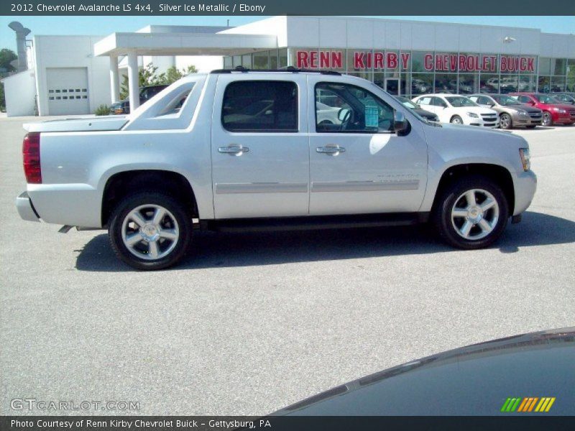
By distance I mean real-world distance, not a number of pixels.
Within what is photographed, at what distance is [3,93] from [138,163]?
64.1 metres

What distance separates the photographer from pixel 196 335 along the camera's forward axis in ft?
15.5

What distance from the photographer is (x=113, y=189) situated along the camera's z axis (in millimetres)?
6559

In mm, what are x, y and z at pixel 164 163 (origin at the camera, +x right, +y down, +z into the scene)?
(-1232, -521, 6309)

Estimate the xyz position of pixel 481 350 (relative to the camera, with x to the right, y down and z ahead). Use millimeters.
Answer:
(774, 536, 2512)

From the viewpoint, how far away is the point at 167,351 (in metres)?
4.45

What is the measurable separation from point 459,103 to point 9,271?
2394 cm

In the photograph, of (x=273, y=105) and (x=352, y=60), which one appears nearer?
(x=273, y=105)

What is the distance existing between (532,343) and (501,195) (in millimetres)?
4853

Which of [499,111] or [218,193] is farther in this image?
[499,111]

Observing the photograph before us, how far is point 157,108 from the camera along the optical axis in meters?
6.55

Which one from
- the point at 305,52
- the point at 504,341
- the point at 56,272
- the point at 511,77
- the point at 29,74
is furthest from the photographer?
the point at 29,74

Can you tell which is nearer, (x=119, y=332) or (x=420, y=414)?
(x=420, y=414)

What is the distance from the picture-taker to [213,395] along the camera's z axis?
3791 mm

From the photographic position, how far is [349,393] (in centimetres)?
231

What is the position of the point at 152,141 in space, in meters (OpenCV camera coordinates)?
(-1.36, -0.75, 6.35)

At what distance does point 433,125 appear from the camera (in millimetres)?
7035

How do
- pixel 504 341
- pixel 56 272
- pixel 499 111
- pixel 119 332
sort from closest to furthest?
pixel 504 341 → pixel 119 332 → pixel 56 272 → pixel 499 111

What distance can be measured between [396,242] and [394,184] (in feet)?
3.35

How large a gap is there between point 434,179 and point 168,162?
2845 millimetres

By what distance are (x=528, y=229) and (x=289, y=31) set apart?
28.5 meters

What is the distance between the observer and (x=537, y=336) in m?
2.58

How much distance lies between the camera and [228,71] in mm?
6777
